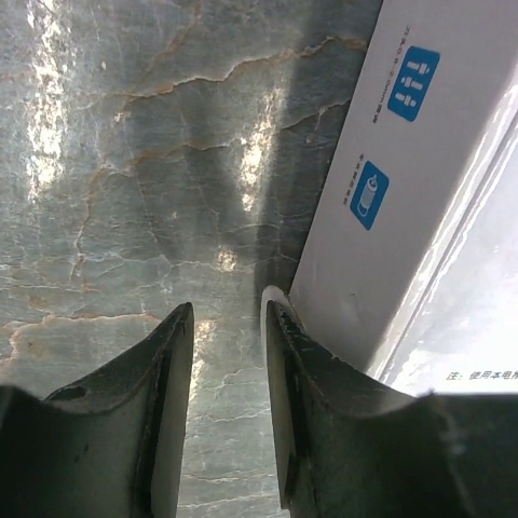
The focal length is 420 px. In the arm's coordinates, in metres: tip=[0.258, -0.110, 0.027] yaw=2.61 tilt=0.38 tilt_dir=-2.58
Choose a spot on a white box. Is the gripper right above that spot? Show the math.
White box: pixel (416, 286)
Going straight down, the gripper lands at: (220, 283)
Offset right in the image ≈ 0.037 m
Offset up in the image ≈ 0.036 m
Image right, in the arm's axes = (cos(yaw), sin(yaw)) = (cos(2.61), sin(2.61)) = (-0.862, 0.507)
Image up, in the arm's axes = (-sin(yaw), cos(yaw)) = (-0.507, -0.862)
Move = offset right × image right + offset up × image up = 0.037 × (-0.862, 0.507) + 0.036 × (-0.507, -0.862) = (-0.050, -0.012) m
New position = tip + move = (0.258, -0.110) + (-0.050, -0.012) = (0.208, -0.122) m
Distance to move = √((-0.050)² + (-0.012)²) = 0.051 m
Lined up (within 0.02 m)? 0.051 ≥ 0.02, so no
